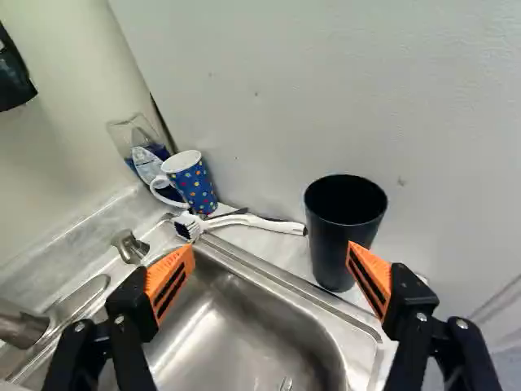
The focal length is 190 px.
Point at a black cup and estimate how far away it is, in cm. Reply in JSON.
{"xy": [346, 205], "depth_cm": 26.4}
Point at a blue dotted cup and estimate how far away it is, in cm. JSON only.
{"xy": [185, 170], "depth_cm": 39.2}
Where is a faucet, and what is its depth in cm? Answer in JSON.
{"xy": [133, 250], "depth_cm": 41.2}
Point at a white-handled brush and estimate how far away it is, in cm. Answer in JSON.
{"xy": [190, 226], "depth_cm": 40.8}
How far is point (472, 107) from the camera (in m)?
0.16
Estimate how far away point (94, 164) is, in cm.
41.5
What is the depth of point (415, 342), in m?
0.09
